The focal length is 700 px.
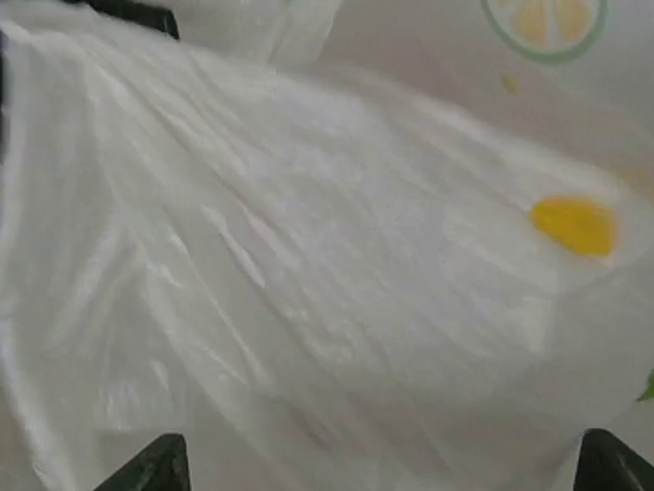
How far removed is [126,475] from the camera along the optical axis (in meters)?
0.081

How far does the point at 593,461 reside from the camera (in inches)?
3.36

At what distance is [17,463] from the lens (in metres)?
0.520

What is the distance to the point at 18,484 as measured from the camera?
0.509 m

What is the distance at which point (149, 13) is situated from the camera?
0.229 metres
